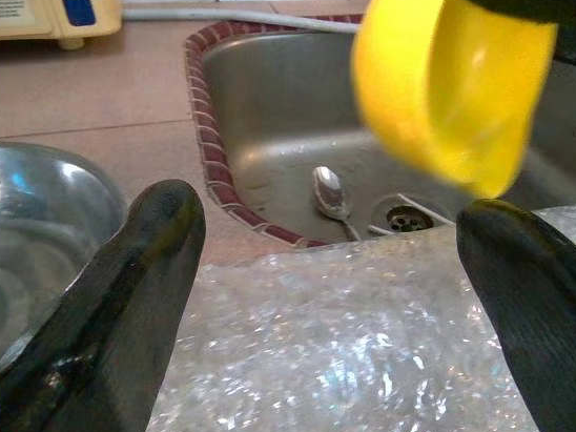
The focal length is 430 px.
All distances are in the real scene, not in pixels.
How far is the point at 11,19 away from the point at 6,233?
0.189 m

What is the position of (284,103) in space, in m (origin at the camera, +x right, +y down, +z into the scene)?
(-0.003, -0.124, 0.465)

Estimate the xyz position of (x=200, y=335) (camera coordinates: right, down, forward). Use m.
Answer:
(-0.022, 0.031, 0.111)

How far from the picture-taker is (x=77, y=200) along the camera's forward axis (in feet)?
0.609

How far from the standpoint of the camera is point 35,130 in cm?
26.0

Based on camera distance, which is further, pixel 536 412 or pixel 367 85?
pixel 367 85

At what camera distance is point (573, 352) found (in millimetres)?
64

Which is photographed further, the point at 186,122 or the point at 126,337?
the point at 186,122

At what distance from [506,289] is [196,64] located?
0.318m

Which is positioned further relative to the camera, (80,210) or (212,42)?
(212,42)

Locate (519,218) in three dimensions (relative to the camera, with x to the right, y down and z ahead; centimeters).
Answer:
(4.8, 0.0, 8.6)

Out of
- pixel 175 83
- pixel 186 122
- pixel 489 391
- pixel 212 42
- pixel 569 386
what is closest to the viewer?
pixel 569 386

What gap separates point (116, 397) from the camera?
0.065 m

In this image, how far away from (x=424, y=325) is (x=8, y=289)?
0.518 ft

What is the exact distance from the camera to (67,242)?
0.609 ft

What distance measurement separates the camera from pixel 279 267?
12.9 cm

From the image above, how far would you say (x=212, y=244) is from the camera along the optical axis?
19.1cm

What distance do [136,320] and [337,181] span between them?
0.380m

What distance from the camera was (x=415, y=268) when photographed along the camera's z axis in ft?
0.420

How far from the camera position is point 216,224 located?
0.201 metres

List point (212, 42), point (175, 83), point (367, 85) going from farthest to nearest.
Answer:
point (212, 42) → point (175, 83) → point (367, 85)

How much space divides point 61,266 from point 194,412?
0.359 ft

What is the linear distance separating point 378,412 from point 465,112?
6.17 inches
